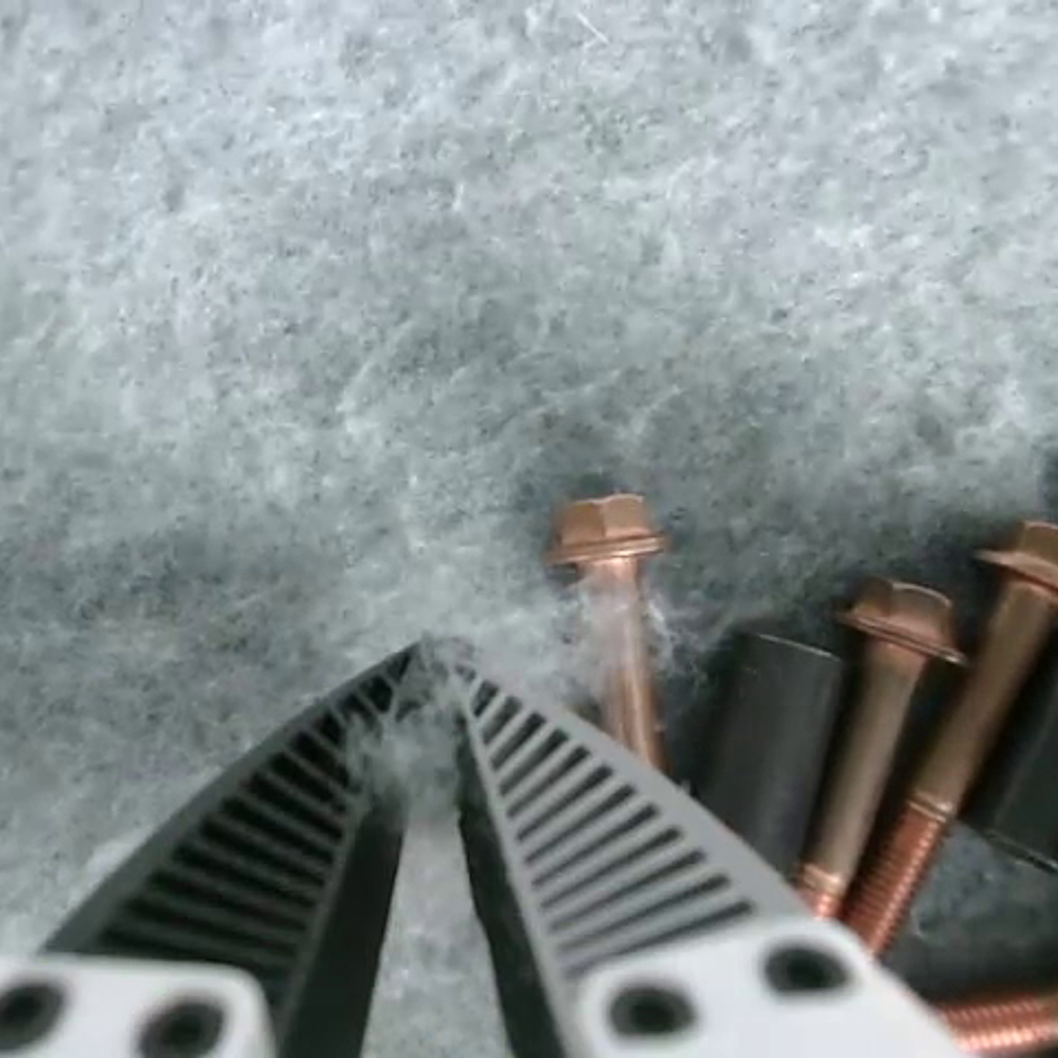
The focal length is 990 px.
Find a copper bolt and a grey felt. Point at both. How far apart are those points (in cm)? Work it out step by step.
Copper bolt: at (613, 629), depth: about 15.8 cm
Grey felt: at (115, 285), depth: about 16.9 cm
Difference across the image: about 10.1 cm
Depth difference = 16.9 - 15.8 = 1.1 cm
Total distance = sqrt(difference across the image^2 + depth difference^2) = sqrt(10.1^2 + 1.1^2) = 10.2 cm
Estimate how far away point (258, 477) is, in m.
0.164
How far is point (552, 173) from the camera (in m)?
0.169
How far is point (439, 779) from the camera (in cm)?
11.6
